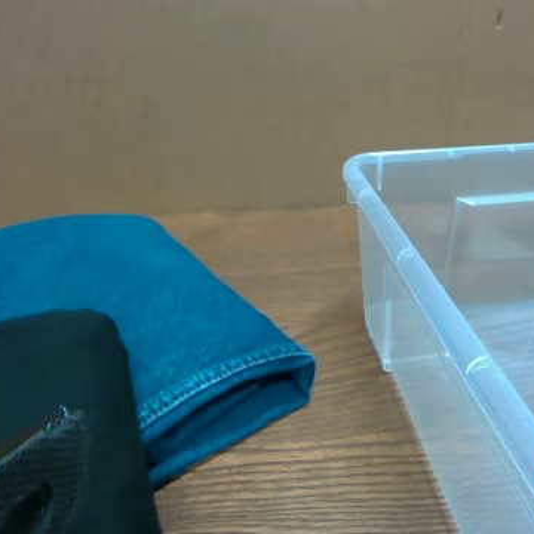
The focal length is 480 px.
After a 30 centimeters push forward along its pointing axis, is the end effector still shy of the blue cloth seen at column 220, row 370? Return a boolean.
false
Work out how far left or right the blue cloth seen at column 220, row 370 is from the claw. (Unit: centimetres) Count right as positive.
-5.6
